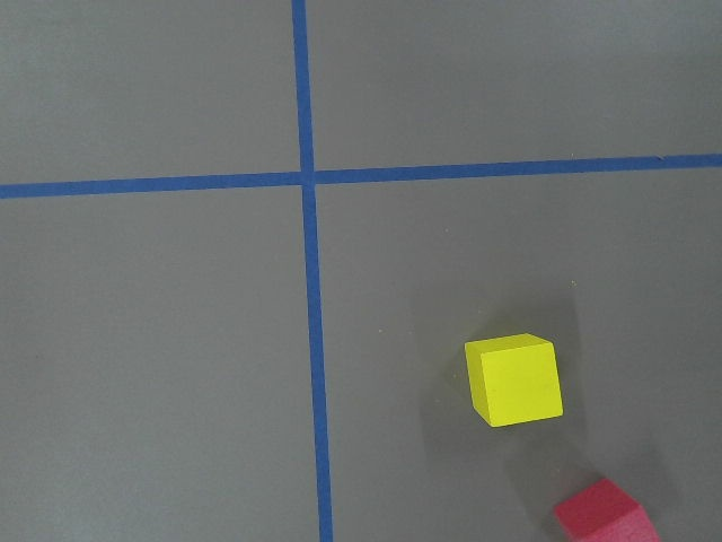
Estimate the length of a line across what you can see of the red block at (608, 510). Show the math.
True size ~ 6.3 cm
Edges: (555, 510), (644, 510)
Size in pixels = 644 - 555 = 89 px
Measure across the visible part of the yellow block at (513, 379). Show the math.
True size ~ 6.4 cm
Edges: (469, 386), (557, 373)
Size in pixels = sqrt((557 - 469)**2 + (386 - 373)**2) = 89 px
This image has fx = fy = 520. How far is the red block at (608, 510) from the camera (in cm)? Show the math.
Depth = focal length * true size / size in pixels = 520 * 6.3 / 89 = 36.8 cm
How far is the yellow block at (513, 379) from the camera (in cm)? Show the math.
Depth = focal length * true size / size in pixels = 520 * 6.4 / 89 = 37.4 cm
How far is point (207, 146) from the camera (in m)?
0.390
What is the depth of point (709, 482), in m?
0.400
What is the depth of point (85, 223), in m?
0.389
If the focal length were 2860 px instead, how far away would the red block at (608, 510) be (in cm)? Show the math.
Depth = focal length * true size / size in pixels = 2860 * 6.3 / 89 = 202.4 cm
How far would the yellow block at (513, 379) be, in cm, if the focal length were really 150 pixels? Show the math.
Depth = focal length * true size / size in pixels = 150 * 6.4 / 89 = 10.8 cm
